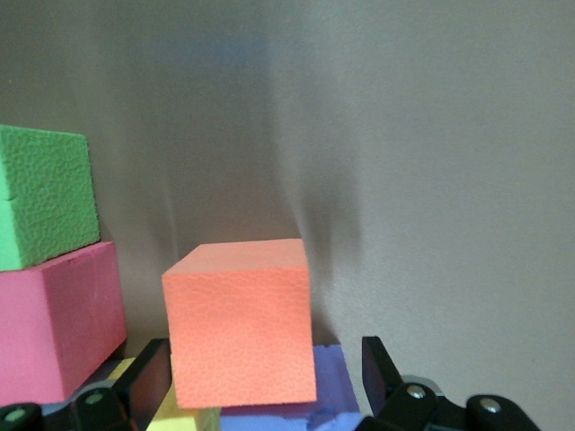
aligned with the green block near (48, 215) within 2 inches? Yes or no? No
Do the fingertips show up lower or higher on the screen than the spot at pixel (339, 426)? Higher
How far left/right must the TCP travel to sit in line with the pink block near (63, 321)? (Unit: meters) left by 0.090
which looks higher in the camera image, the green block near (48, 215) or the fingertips The green block near (48, 215)
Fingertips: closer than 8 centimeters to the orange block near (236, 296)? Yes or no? Yes
